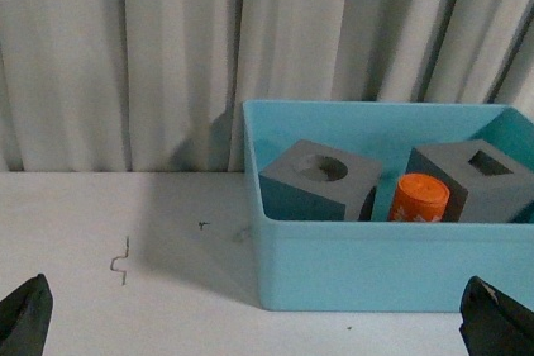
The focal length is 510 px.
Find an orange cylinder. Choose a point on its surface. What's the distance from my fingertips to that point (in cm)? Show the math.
Where the fingertips would meet: at (243, 282), depth ≈ 10.2 cm
Orange cylinder: at (420, 197), depth ≈ 44.5 cm
Forward = object depth − fingertip depth = 44.5 − 10.2 = 34.3 cm
Right of the fingertips ≈ 18.7 cm
Down from the fingertips ≈ -0.3 cm
Straight-line distance = √(forward² + right² + down²) = √(34.3² + 18.7² + (-0.3)²) = 39.1 cm
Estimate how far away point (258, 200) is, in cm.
40.6
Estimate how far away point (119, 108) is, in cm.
58.8
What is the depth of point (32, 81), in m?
0.560
